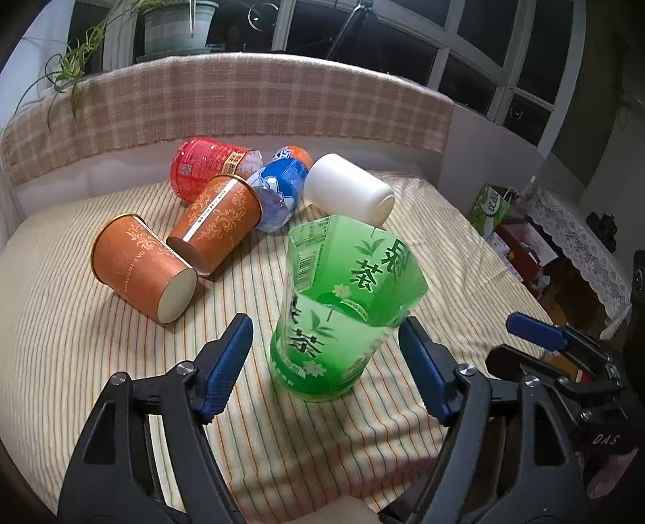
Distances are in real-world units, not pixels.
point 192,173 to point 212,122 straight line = 5 in
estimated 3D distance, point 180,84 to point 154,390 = 14 in
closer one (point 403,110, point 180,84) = point 180,84
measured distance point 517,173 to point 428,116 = 22 in
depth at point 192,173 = 9 in
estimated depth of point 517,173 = 26 in
